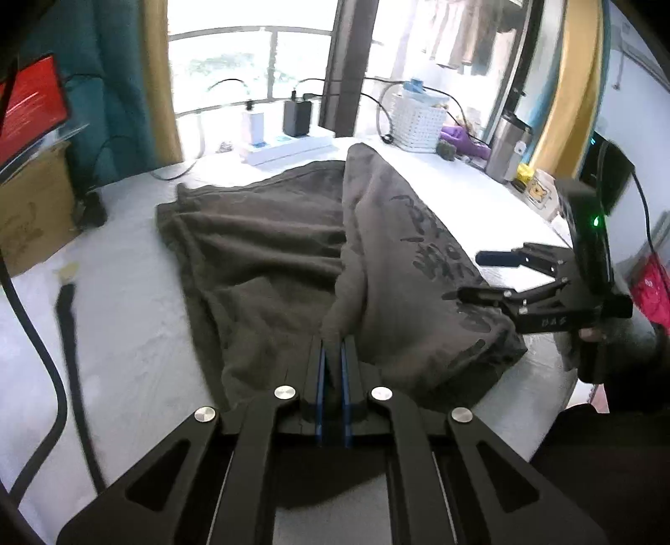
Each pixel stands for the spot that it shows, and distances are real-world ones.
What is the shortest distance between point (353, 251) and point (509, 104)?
3.750 feet

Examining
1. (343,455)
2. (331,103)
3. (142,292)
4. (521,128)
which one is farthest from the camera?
(331,103)

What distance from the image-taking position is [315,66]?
1.591 m

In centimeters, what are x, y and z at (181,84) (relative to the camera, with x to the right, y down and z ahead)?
(-105.4, -133.9, 118.5)

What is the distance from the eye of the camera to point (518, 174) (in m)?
0.490

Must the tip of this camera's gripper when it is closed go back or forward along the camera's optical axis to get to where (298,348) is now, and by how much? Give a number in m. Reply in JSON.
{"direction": "forward", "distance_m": 0.046}

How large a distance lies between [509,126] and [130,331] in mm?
700

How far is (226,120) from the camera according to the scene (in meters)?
1.499

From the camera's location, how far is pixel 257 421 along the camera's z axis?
0.063 meters

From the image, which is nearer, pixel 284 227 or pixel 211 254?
pixel 211 254

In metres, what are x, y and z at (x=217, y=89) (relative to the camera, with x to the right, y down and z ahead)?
(-0.836, -1.358, 1.368)

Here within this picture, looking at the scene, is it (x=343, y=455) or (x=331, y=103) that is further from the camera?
(x=331, y=103)

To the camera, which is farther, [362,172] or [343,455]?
[362,172]

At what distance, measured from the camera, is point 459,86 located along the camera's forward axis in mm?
1708

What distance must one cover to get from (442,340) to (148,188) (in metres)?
0.428

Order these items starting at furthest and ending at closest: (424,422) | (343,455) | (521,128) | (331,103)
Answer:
1. (331,103)
2. (521,128)
3. (343,455)
4. (424,422)

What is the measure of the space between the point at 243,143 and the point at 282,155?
74 mm

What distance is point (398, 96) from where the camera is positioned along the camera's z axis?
44.3 centimetres

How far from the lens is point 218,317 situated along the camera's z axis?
18.3 cm

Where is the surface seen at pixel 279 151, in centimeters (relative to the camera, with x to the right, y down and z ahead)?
(-9.0, -21.3, 39.3)

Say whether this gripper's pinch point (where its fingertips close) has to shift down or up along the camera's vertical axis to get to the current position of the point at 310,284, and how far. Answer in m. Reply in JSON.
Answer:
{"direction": "up", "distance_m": 0.029}

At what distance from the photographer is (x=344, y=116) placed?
0.515 meters

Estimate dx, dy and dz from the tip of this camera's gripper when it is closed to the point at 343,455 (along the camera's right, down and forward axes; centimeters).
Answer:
(0.7, 8.2, 0.8)

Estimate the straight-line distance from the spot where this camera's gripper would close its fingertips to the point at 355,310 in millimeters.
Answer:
45

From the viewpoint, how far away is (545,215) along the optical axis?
412 millimetres

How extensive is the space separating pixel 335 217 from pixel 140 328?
0.747 feet

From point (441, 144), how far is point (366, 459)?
24.06 inches
